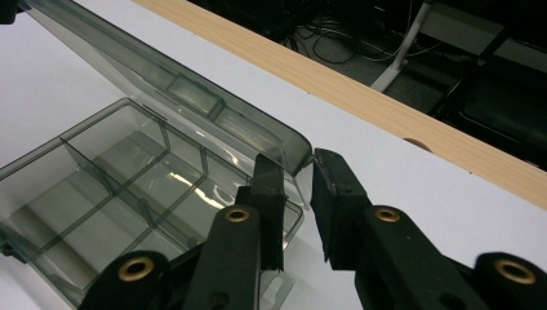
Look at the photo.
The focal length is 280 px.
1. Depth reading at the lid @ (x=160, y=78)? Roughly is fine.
about 11cm
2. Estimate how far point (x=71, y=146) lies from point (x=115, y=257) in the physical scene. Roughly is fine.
about 9cm
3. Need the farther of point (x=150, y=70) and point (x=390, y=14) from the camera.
point (x=390, y=14)
